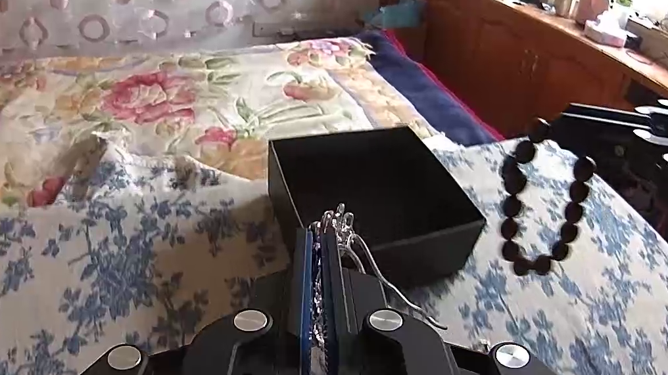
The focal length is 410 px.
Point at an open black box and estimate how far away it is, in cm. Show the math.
Position in the image: (370, 199)
Edge pixels: (269, 143), (476, 241)
Span in the image = sqrt((476 - 269)**2 + (241 - 143)**2) = 229 px
Physical span ~ 17.4 cm
Distance = focal length * physical span / span in the image = 410 * 17.4 / 229 = 31.2 cm
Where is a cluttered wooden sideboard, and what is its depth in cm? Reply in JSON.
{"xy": [548, 48], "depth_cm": 130.8}
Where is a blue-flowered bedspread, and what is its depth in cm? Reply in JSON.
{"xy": [54, 285], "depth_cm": 24.0}
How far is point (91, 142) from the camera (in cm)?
79.1
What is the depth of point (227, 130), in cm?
94.5
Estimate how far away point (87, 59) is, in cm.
119.5
